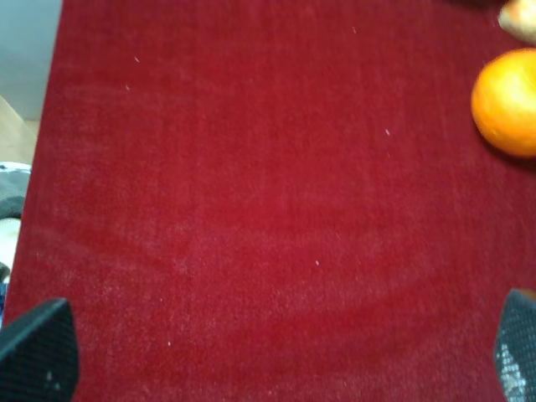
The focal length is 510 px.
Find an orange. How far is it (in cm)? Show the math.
Location: (509, 102)
Opposite edges: (503, 54), (503, 151)
Size in pixels = 151 − 54 = 97 px
True size ≈ 7.1 cm
Depth = focal length × true size ÷ size in pixels = 510 × 7.1 ÷ 97 = 37.3 cm
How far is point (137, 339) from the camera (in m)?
0.343
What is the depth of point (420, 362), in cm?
34.1
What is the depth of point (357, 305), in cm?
35.3
